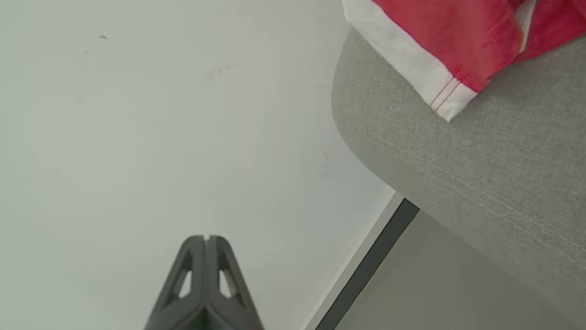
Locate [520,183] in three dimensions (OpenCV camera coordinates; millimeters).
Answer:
(118, 11, 227)

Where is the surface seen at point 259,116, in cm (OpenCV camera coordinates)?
(-5.5, -7.5, 60.7)

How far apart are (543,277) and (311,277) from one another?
1.774ft

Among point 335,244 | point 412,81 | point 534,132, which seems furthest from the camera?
point 335,244

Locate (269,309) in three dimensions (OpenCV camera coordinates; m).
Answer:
(-0.045, 0.285, 0.734)

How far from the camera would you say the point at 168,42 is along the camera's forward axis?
0.534 m

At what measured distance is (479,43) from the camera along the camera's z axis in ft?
0.699

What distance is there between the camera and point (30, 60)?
0.484 metres

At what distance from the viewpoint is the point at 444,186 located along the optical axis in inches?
11.43

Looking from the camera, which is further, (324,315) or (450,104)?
(324,315)

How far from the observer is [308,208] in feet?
2.249

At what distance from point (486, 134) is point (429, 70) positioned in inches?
1.96

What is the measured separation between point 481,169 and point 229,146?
414 millimetres

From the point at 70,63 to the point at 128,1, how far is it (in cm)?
11.6

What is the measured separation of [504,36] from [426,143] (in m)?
0.111

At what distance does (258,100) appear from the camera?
599 millimetres

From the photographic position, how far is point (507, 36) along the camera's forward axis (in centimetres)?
19.8

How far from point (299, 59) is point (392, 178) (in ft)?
0.944

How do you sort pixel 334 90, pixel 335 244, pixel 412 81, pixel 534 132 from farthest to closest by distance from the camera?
1. pixel 335 244
2. pixel 334 90
3. pixel 412 81
4. pixel 534 132

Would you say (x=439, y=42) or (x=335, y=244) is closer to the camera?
(x=439, y=42)

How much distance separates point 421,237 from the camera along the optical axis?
2.382 feet

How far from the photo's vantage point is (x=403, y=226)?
74.5cm

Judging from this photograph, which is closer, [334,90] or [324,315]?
[334,90]
